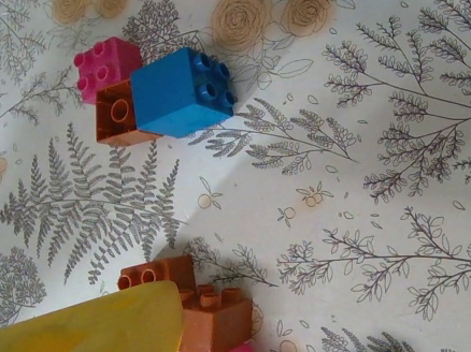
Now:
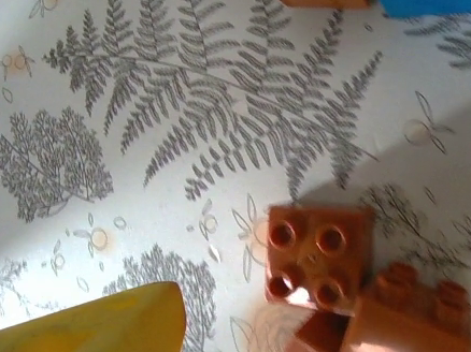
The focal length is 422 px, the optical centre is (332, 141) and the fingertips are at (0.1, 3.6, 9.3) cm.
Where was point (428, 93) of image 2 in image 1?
[206, 176]
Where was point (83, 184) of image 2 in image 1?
[27, 296]
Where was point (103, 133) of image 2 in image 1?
[37, 257]
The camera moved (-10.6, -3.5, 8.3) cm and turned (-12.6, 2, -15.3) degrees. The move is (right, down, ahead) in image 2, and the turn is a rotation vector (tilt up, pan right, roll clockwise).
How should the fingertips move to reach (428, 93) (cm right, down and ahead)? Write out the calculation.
Match in image 1: (206, 176)
Lens distortion: small
With the camera's turn undone = (206, 176) rotated by (12.6, -2, 15.3) degrees = (196, 46)
Parallax in x = 196 - 428 = -232 px
Pixels from centre = 196 - 332 = -136 px
Depth = (focal length * move right - pixels from centre * move ahead) / parallax = (422 * (-10.6) - (-136) * 8.3) / (-232) = (-4473.2 - (-1128.8)) / (-232) = -3344.4 / (-232) = 14.4 cm
Right of the camera = (x - centre x) * depth / focal length = (428 - 332) * 14.4 / 422 = 3.3 cm
Down from the camera = (y - centre y) * depth / focal length = (93 - 141) * 14.4 / 422 = -1.6 cm
Offset = (right, down, depth) - fingertips = (3.3, -1.6, 14.4) - (0.1, 3.6, 9.3) = (3.2, -5.2, 5.1) cm
Between the fingers? no
